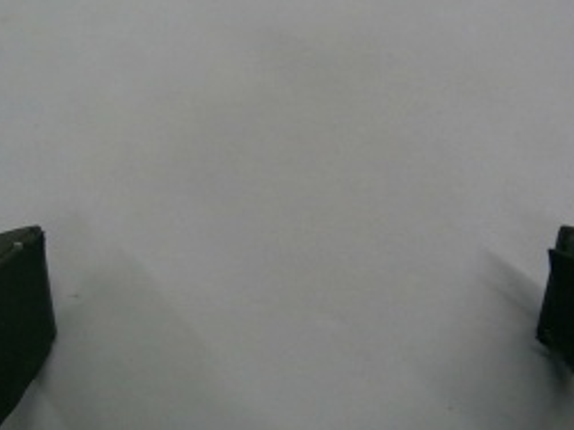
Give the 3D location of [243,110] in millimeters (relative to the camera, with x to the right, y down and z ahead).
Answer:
(-11, -25, 118)

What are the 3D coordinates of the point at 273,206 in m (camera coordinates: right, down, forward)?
(-0.003, -0.002, 0.108)

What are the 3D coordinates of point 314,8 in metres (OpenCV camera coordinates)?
(0.007, -0.055, 0.133)

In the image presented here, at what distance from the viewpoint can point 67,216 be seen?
0.104 meters

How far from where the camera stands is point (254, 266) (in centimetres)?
10.2

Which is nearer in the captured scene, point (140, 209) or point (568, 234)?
point (568, 234)

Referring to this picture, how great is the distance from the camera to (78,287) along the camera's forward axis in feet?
0.319

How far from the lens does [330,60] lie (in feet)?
0.413

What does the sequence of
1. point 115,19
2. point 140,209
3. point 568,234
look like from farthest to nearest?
point 115,19 → point 140,209 → point 568,234

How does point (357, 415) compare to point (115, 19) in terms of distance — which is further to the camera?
point (115, 19)

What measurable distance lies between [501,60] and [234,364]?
99mm

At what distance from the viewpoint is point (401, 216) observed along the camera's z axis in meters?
0.109

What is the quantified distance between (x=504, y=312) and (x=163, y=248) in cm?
6.9

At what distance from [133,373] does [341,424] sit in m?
0.039

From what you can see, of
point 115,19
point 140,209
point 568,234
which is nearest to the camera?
point 568,234

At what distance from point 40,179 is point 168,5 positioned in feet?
0.193

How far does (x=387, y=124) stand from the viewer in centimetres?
11.9

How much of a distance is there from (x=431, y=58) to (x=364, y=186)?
42 millimetres

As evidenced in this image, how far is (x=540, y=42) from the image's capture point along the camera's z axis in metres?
0.132

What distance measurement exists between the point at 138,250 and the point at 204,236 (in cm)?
1.4

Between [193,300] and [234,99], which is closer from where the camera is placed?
[193,300]

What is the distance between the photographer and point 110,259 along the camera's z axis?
100mm

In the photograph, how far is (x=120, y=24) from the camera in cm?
12.8
